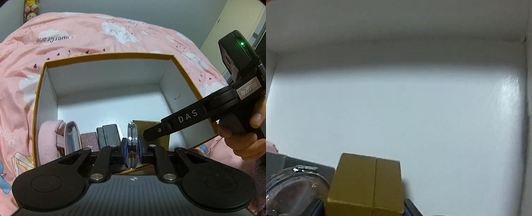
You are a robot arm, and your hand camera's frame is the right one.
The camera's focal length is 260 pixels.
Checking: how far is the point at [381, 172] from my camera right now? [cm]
14.5 centimetres
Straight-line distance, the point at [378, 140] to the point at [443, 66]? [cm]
9.0 centimetres
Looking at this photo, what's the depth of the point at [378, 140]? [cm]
23.6 centimetres
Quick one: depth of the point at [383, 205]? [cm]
11.6 centimetres
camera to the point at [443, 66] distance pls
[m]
0.235 metres
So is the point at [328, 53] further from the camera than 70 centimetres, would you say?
No
